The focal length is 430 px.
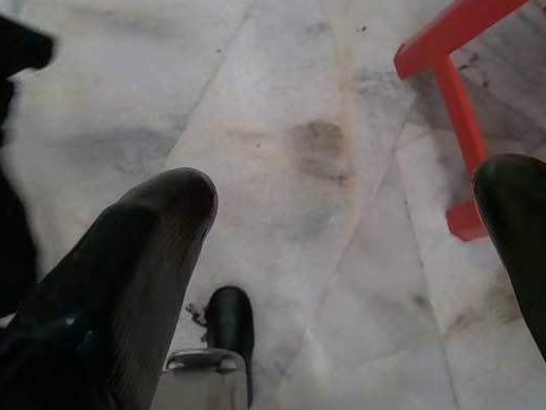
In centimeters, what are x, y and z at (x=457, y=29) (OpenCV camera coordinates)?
(23.4, -22.2, 51.3)

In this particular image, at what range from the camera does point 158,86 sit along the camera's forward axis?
26.56 inches

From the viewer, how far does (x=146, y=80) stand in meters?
0.675

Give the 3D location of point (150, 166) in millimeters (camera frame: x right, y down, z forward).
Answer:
(-190, -61, 670)

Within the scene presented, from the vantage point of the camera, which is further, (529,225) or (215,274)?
(215,274)

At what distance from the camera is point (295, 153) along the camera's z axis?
2.200 ft

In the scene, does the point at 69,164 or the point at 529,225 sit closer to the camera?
the point at 529,225

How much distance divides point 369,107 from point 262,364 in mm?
436

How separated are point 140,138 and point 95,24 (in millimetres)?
199

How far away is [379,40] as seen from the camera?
677 mm

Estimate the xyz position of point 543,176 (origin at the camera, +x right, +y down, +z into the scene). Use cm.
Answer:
(5.3, -0.5, 7.9)

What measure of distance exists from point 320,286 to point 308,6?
452 millimetres

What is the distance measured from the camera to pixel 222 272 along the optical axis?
25.98 inches

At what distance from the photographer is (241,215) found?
0.665 m

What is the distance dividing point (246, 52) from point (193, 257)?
0.638m

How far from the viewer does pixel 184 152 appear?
26.43 inches

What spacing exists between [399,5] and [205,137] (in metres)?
0.388

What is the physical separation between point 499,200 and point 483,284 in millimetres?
649

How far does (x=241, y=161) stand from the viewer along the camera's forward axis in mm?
671

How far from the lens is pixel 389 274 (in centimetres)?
65.7

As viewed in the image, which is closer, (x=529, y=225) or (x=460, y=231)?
(x=529, y=225)
